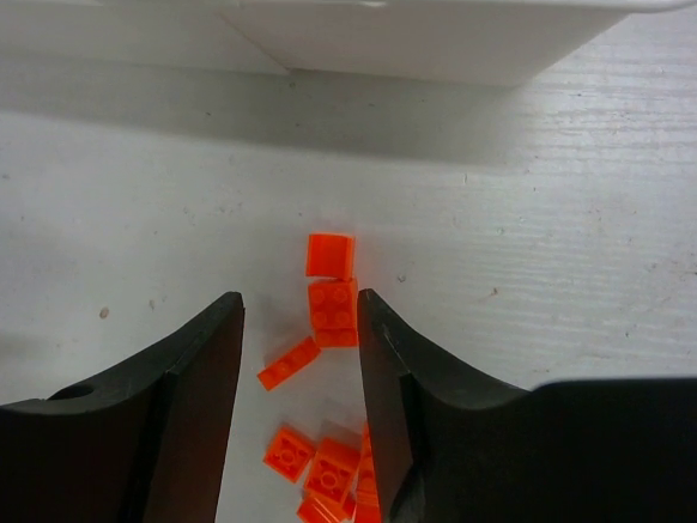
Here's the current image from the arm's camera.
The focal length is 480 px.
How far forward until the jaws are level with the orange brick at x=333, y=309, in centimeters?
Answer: 0.9 cm
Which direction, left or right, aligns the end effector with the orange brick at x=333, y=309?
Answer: right
